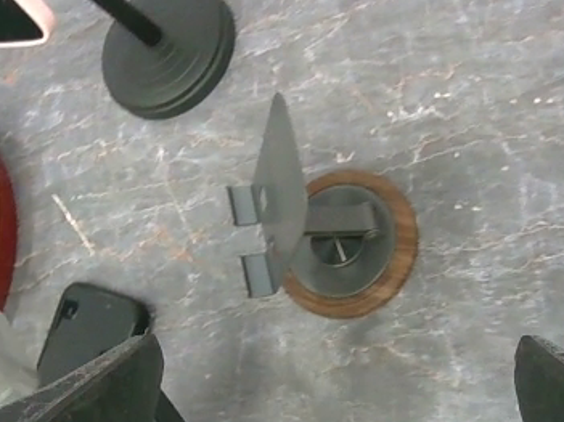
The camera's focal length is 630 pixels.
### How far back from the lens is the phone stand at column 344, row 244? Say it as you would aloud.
Thirty-eight centimetres

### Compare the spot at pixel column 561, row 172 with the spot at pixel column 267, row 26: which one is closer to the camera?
The spot at pixel column 561, row 172

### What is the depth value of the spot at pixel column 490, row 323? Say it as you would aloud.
Thirty-three centimetres

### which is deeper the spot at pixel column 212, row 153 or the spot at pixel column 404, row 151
The spot at pixel column 212, row 153

